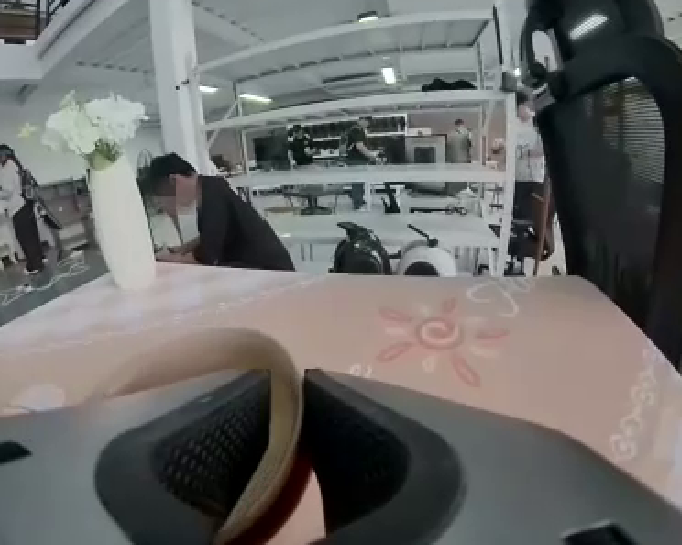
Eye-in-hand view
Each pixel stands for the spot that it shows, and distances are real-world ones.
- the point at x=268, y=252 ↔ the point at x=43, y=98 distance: 5.0 m
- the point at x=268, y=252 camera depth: 1.3 m
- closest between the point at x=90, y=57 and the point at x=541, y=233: the point at x=541, y=233
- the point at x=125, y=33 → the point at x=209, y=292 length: 3.7 m
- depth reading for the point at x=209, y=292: 0.3 m
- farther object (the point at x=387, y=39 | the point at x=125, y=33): the point at x=125, y=33
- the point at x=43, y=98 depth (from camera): 2.2 m
